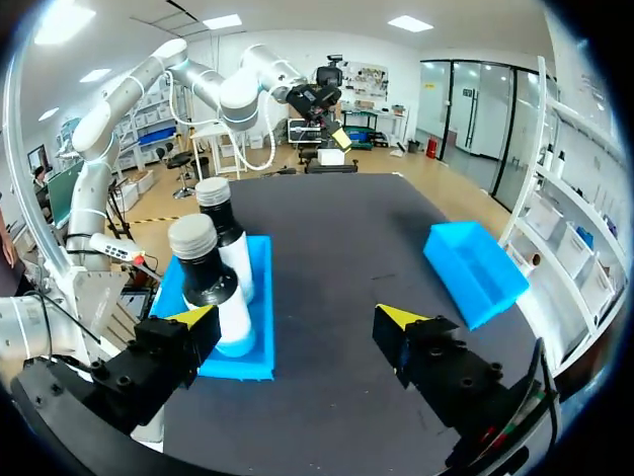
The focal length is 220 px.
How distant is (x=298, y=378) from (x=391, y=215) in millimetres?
469

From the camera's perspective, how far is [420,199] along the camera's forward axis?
66.2 cm

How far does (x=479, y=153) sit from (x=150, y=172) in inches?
218.81

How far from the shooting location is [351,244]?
0.463m

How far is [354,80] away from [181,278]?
4813mm

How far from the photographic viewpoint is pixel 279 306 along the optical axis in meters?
0.329

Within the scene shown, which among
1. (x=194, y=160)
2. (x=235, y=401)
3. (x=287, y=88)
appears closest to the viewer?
(x=235, y=401)

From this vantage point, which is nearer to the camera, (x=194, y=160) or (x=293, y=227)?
(x=293, y=227)

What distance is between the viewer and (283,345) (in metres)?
0.275

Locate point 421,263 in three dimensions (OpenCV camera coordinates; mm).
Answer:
(225, 56, 420)

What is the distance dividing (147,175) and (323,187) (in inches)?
121.07

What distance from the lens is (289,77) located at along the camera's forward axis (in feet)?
1.269

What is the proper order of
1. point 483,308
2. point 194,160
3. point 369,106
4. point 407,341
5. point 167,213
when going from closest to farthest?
1. point 407,341
2. point 483,308
3. point 167,213
4. point 194,160
5. point 369,106

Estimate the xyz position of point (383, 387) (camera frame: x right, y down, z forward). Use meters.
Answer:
(0.092, 0.201, 0.227)

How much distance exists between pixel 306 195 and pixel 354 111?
4.004 metres

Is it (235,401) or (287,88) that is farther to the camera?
(287,88)

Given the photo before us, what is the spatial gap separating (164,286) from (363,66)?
16.356 ft

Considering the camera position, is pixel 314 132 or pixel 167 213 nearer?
pixel 167 213

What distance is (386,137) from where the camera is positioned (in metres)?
4.103

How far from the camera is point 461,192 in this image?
2.621m

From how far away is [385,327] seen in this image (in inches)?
3.67

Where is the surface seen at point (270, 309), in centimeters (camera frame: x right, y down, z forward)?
(-5.5, 8.6, 24.5)

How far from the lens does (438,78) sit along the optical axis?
10.259 ft
